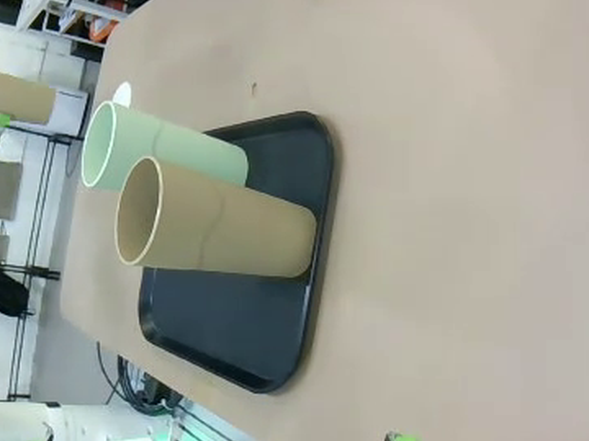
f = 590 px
Distance of the spot at (251, 351) from the lens?

Approximately 56.2 cm.

Find the depth of the spot at (213, 351).

61.5 cm.

Distance of the spot at (444, 82) from the lens?

Close to 43.7 cm.

Is the spot at (229, 334) further away from the camera than the spot at (17, 4)? Reply YES or NO.

NO.

What's the depth to the spot at (257, 35)?

Somewhere near 66.4 cm.

